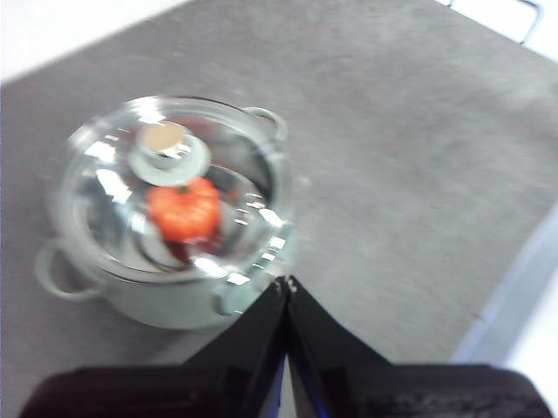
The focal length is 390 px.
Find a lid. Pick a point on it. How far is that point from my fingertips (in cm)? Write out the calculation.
Where the fingertips would meet: pixel (285, 289), depth: about 13.3 cm
Lid: pixel (183, 163), depth: about 38.7 cm
Forward = object depth - fingertip depth = 38.7 - 13.3 = 25.4 cm
Right of the fingertips: about -9.9 cm
Down from the fingertips: about -7.2 cm
Distance = sqrt(forward^2 + right^2 + down^2) = sqrt(25.4^2 + (-9.9)^2 + (-7.2)^2) = 28.2 cm
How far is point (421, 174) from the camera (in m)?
0.618
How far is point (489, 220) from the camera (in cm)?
57.5
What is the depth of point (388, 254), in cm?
53.7
